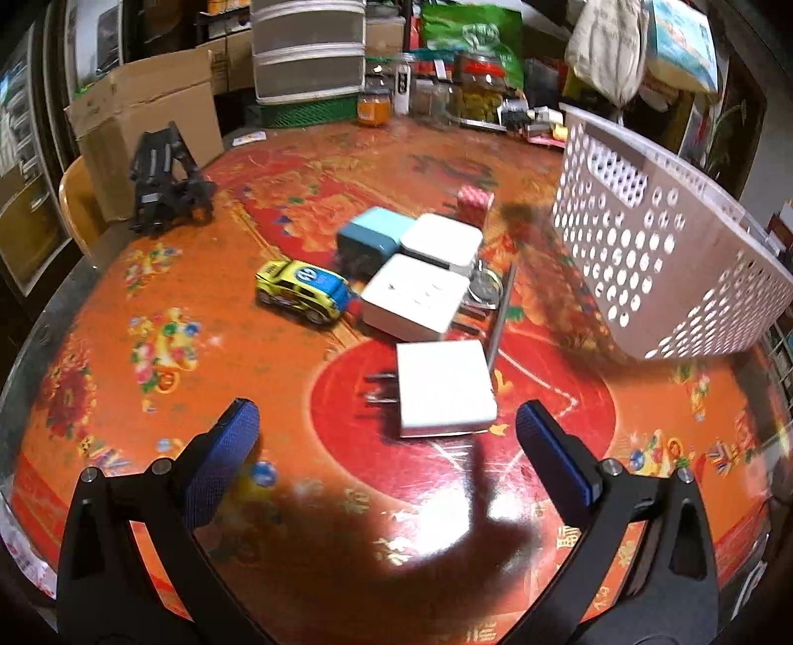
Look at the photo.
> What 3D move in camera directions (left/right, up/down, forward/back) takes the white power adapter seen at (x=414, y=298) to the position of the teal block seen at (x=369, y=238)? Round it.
left: 3 cm, up: 4 cm, forward: 3 cm
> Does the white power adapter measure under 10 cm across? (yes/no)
yes
